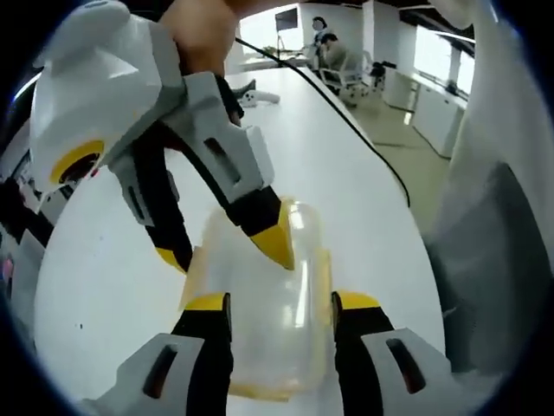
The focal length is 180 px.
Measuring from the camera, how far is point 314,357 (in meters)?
0.14

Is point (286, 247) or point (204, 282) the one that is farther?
point (204, 282)

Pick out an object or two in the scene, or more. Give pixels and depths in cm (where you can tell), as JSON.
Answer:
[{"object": "clear plastic container", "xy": [279, 347]}, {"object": "white table", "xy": [346, 172], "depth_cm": 31.2}, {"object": "black cable", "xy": [358, 133]}]

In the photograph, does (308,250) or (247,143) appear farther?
(308,250)

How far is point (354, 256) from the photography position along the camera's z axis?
0.697 feet

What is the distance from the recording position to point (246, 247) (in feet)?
0.76

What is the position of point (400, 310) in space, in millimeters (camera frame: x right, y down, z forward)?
(141, 121, 158)

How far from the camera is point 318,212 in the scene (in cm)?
26.0

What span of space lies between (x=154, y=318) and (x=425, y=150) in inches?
110.69

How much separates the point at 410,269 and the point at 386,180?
17.0 centimetres

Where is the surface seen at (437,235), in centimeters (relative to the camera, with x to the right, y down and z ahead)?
(23.0, 4.0, 19.5)

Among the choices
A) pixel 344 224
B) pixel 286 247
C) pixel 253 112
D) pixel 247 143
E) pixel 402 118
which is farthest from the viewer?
pixel 402 118

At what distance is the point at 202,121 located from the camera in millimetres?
71

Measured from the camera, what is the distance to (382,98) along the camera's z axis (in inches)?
117.40

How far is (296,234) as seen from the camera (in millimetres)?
236

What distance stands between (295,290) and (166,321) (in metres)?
0.17

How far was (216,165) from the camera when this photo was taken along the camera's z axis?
0.08 m

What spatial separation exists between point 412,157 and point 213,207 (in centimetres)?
226.3
